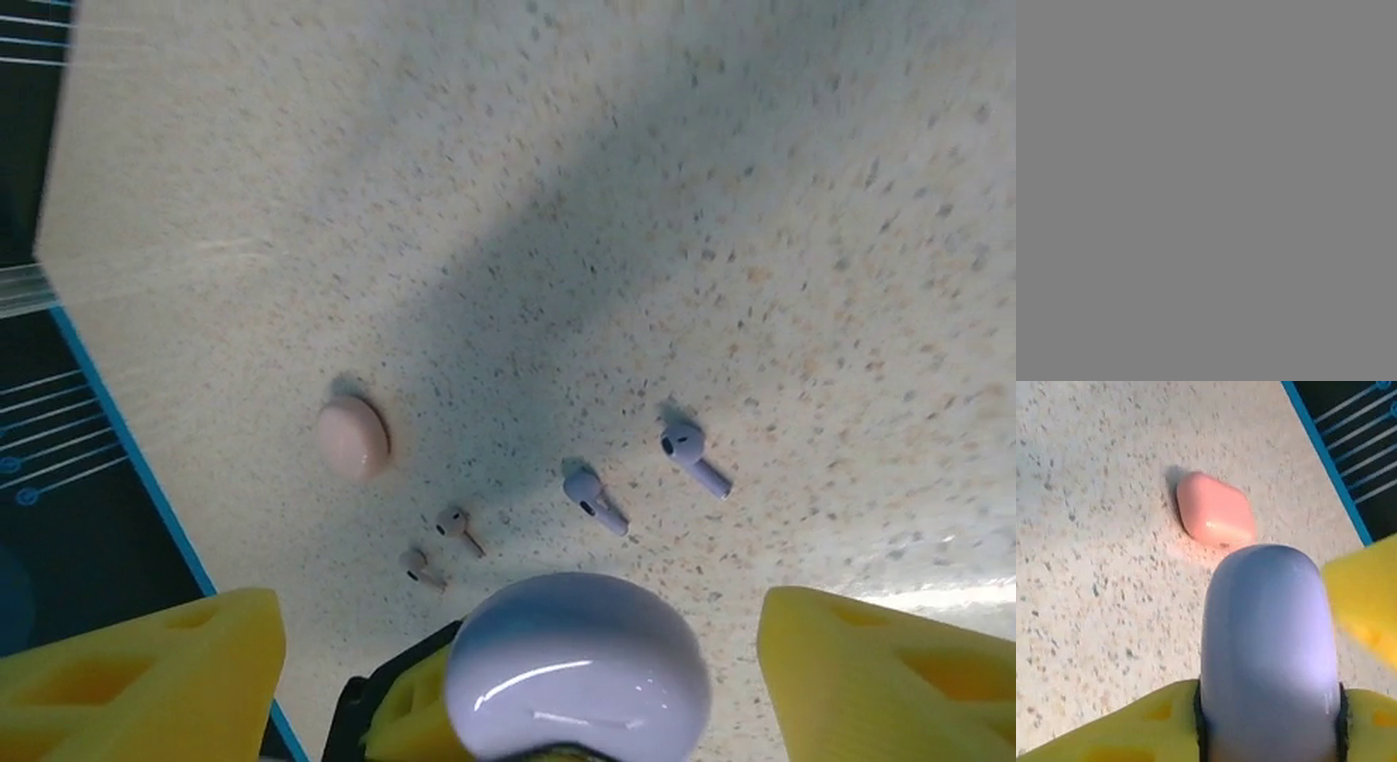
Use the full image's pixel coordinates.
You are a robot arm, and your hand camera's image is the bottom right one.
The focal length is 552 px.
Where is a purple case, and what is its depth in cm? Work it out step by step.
Position in the image: (1266, 633)
Endpoints: (1201, 699), (1339, 699)
Span in pixels = 1339 - 1201 = 138 px
Real span ~ 1.9 cm
Distance from the camera = focal length * real span / span in pixels = 552 * 1.9 / 138 = 7.6 cm
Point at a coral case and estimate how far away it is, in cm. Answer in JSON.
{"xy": [1215, 509], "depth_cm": 32.6}
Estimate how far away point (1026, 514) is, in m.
0.23
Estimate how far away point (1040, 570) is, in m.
0.23
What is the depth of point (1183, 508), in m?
0.32
